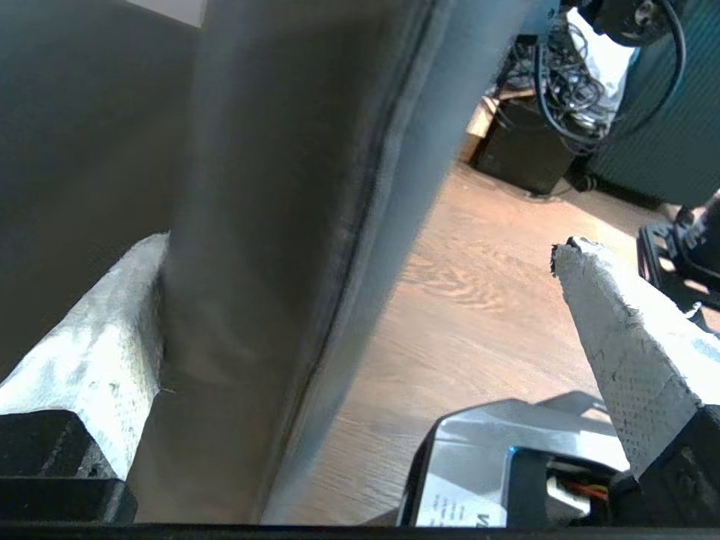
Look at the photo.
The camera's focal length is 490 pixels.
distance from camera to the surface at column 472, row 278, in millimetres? The camera is 1268 millimetres from the surface at column 472, row 278.
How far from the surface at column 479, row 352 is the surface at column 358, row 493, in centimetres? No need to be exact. 44 centimetres
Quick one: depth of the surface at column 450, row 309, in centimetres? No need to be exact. Somewhere near 115 centimetres.
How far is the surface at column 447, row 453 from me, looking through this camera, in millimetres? Estimated at 602 millimetres.
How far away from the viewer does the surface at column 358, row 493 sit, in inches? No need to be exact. It's roughly 30 inches from the lens.
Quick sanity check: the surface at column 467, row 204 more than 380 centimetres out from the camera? no
